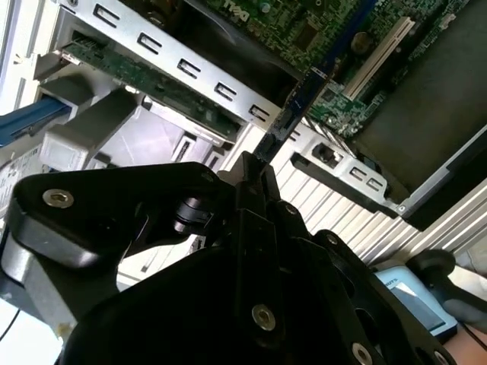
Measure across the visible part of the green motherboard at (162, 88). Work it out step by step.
True span ≈ 15.8 cm
Edge pixels: (73, 41), (237, 129)
Span in pixels = √((237 - 73)² + (129 - 41)²) = 186 px
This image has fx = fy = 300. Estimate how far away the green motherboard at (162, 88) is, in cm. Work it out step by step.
Distance = focal length × true span / span in pixels = 300 × 15.8 / 186 = 25.5 cm
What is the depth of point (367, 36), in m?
0.29
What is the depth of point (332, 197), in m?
0.40
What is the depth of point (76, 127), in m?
0.22
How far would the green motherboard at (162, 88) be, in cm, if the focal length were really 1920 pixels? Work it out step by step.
Distance = focal length × true span / span in pixels = 1920 × 15.8 / 186 = 163.1 cm
